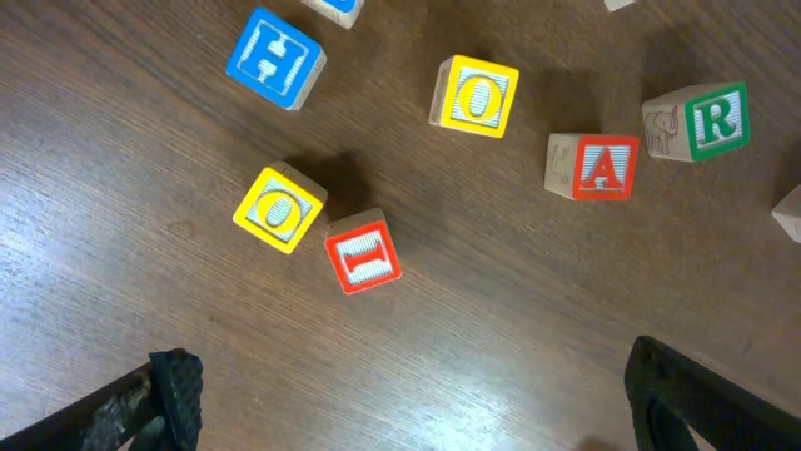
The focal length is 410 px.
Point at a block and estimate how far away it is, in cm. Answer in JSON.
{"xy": [477, 83], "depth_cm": 17.6}
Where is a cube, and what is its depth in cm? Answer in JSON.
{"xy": [696, 118], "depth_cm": 18.8}
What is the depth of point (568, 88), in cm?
20.9
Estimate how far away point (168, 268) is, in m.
0.21
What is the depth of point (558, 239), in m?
0.23
